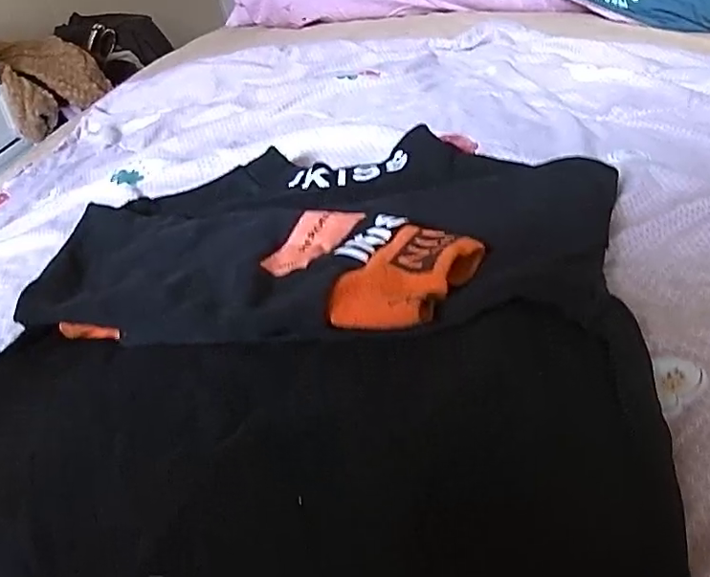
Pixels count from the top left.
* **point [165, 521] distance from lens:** 21.0 cm
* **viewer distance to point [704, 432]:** 18.6 cm
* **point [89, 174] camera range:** 63.8 cm
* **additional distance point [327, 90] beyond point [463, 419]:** 43.5 cm
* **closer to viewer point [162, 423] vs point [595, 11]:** point [162, 423]
